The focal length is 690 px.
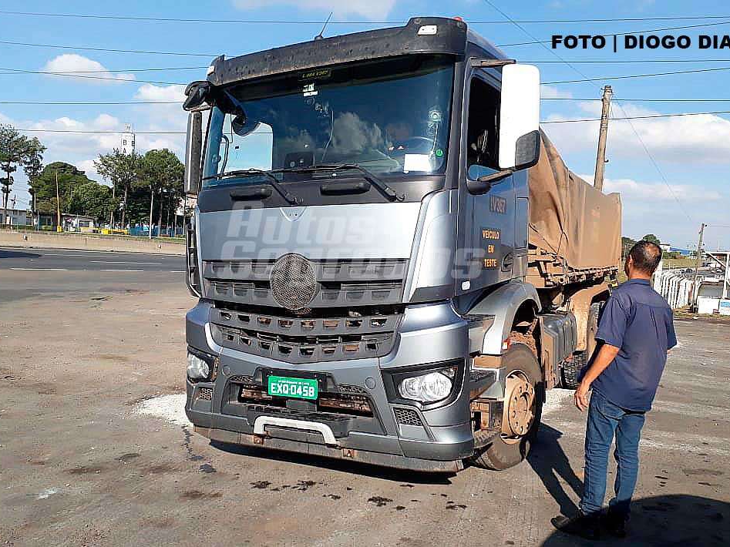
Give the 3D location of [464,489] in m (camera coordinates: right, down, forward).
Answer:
(0.73, 1.58, 5.04)

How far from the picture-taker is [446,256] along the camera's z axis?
436 cm

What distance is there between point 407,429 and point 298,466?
1.51 meters

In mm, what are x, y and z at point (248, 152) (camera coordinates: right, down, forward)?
(-873, -905, 5168)

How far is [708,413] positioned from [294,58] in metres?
6.20

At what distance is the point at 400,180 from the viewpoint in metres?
4.40

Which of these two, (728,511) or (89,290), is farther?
(89,290)

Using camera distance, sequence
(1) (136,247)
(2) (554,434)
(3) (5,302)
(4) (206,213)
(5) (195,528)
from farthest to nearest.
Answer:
1. (1) (136,247)
2. (3) (5,302)
3. (2) (554,434)
4. (4) (206,213)
5. (5) (195,528)

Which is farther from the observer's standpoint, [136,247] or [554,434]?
[136,247]

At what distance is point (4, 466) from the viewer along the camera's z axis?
5.34 m

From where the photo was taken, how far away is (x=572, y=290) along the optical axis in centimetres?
880

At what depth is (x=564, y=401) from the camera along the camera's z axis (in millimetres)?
8314

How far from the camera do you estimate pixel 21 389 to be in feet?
26.2

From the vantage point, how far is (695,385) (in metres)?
9.71

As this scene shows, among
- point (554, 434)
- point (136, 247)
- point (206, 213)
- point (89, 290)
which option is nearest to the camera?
point (206, 213)

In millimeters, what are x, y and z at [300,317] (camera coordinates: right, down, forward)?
(-428, 293, 4557)

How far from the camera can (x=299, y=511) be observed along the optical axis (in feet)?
14.9

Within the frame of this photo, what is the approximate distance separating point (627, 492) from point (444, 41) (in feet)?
10.1

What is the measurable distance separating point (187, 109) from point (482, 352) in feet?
9.91

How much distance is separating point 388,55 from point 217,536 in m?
3.23

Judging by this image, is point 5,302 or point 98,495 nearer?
point 98,495

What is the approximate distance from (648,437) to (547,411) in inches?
47.3

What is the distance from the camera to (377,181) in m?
4.39
